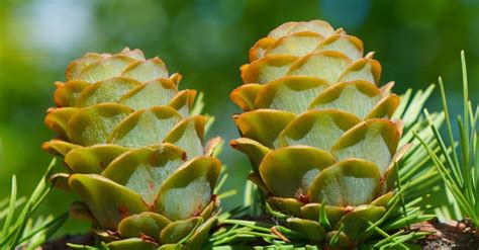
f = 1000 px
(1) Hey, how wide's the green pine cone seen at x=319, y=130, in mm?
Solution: Something like 23 mm.
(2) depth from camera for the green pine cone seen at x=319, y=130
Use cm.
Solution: Its depth is about 13 cm.
